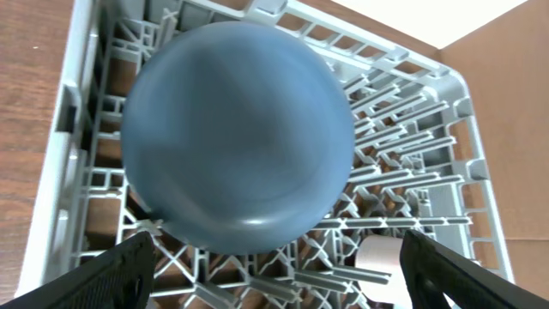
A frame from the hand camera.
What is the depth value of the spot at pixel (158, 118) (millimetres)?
Maybe 188 millimetres.
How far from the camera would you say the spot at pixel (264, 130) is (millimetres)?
Roughly 204 millimetres.
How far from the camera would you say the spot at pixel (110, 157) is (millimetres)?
Approximately 248 millimetres.
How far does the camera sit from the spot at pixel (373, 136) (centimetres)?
The camera is 37.9 centimetres from the spot at pixel (373, 136).
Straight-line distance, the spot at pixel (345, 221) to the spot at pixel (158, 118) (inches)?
It's about 9.2 inches.
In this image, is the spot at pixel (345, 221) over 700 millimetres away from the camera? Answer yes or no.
no
